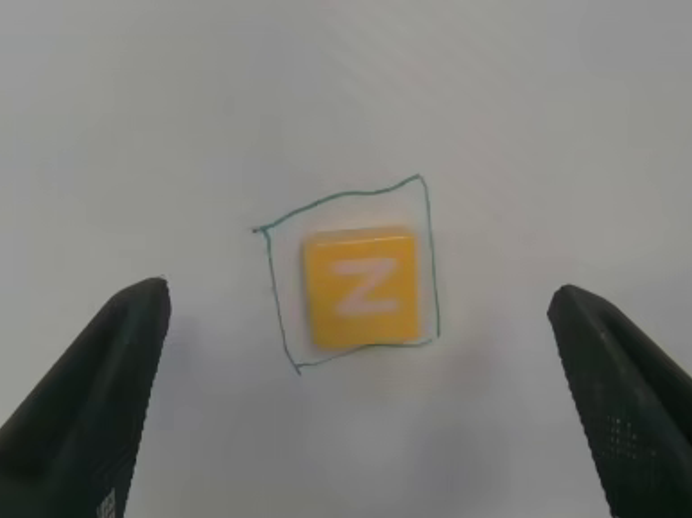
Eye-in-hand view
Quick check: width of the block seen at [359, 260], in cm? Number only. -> 3
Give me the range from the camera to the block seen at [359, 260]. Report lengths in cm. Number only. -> 16
